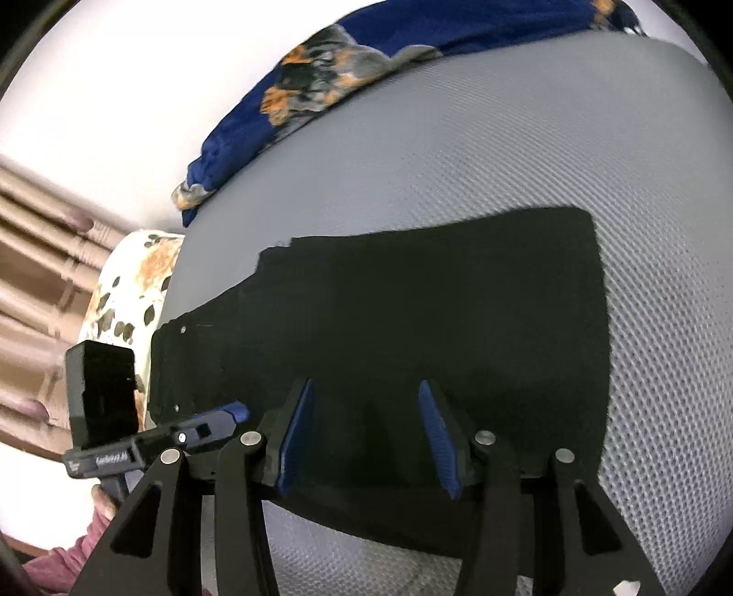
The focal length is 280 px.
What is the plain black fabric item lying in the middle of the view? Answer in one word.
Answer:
Garment
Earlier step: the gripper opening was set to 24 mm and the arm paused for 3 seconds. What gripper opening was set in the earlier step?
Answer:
The gripper opening was set to 24 mm.
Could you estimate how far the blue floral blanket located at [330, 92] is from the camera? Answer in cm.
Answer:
33 centimeters.
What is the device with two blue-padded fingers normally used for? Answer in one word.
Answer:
Gripping
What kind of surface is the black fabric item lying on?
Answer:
It is lying on a grey surface with a mesh-like texture.
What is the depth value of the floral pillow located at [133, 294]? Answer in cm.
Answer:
55 centimeters.
